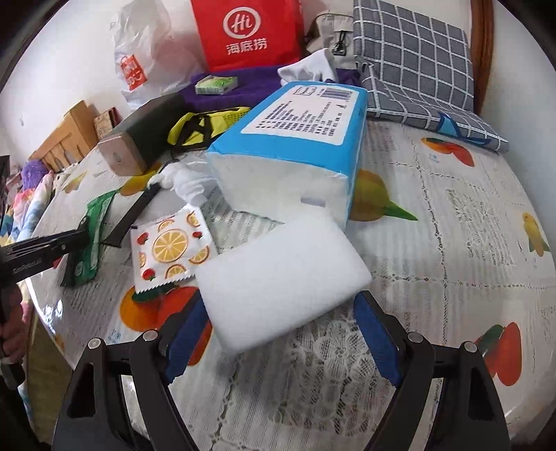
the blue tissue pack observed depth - 0.103 m.
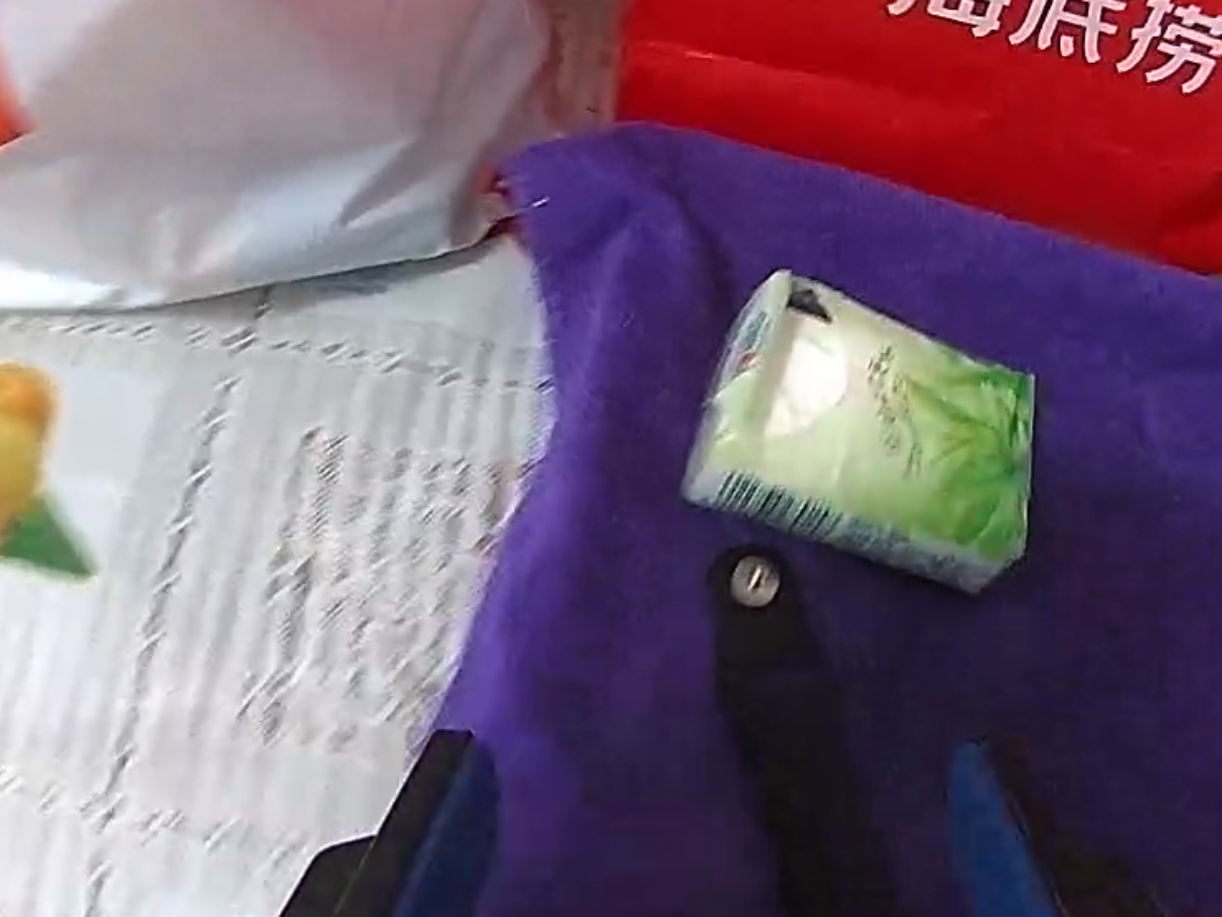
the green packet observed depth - 0.217 m.
